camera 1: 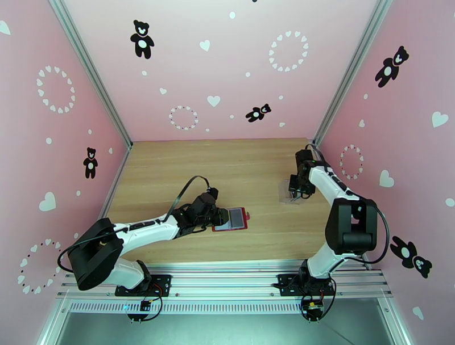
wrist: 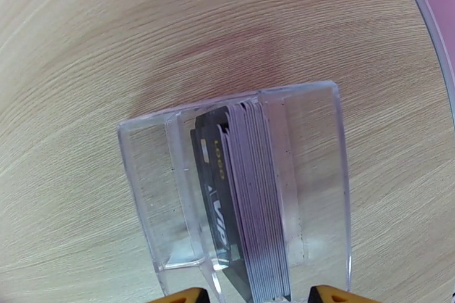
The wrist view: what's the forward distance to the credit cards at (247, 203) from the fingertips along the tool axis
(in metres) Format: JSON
{"estimate_m": 0.024}
